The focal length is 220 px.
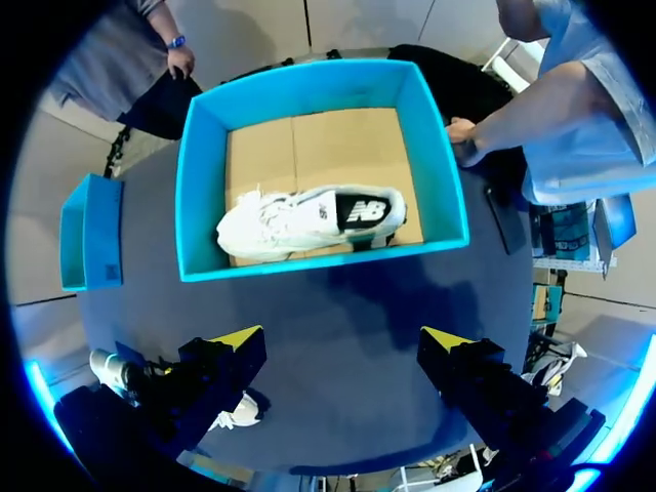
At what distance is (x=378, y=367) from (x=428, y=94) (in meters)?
0.47

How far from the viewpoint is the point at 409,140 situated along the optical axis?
343 millimetres

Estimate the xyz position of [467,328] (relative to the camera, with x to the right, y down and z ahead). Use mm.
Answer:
(261, 159, 374)

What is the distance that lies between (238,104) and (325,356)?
0.49 metres

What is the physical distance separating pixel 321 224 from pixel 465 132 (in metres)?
0.31

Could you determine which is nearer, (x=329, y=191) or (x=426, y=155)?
(x=329, y=191)

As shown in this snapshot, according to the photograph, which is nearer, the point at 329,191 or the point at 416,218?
the point at 329,191

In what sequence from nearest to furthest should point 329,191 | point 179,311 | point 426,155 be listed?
point 329,191 → point 426,155 → point 179,311

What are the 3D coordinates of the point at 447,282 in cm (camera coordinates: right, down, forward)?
(19.9, 5.7, 37.2)

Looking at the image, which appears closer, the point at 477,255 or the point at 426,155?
the point at 426,155

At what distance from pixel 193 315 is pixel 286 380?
239mm

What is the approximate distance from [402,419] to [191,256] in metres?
0.53

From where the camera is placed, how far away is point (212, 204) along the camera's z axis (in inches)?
12.39

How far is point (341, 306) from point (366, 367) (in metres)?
0.13

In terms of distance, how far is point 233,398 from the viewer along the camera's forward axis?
0.07 metres

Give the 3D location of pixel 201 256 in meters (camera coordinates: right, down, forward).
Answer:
(-0.208, 0.007, 0.270)

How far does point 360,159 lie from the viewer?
366 mm

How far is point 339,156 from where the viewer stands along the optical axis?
365 mm

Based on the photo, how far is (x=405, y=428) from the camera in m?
0.37

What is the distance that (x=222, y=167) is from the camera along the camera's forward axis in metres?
0.35

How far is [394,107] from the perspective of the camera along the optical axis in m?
0.36

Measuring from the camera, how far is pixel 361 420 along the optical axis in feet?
1.22

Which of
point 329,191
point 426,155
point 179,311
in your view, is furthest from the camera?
point 179,311
